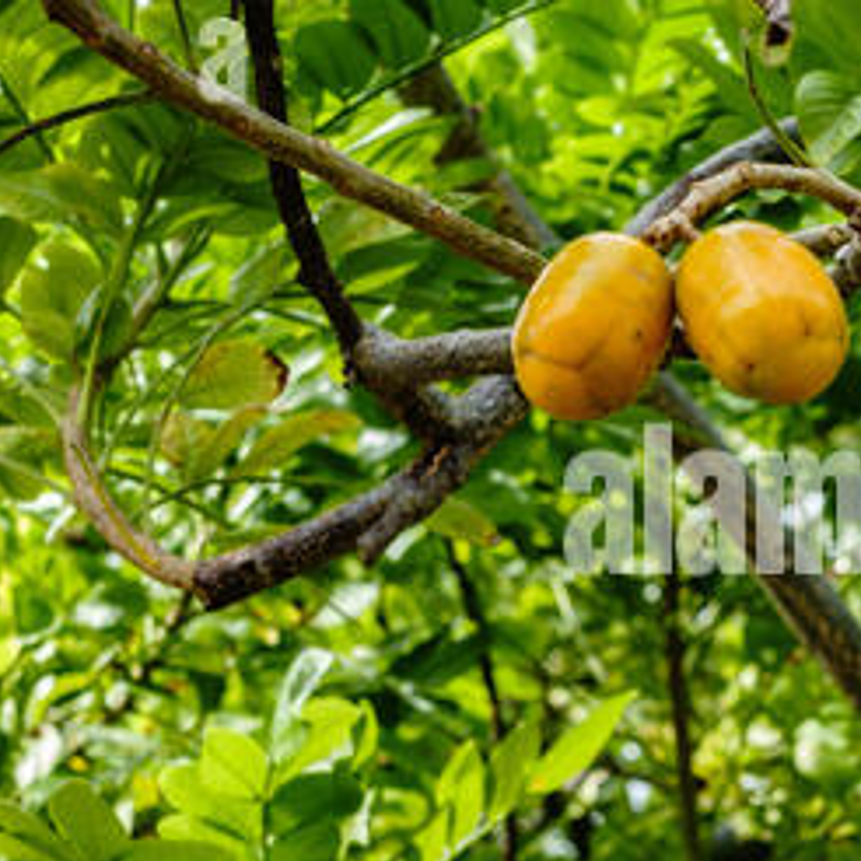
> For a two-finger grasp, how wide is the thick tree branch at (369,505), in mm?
16
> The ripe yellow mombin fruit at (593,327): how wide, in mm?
52
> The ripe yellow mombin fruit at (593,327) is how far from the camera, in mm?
583
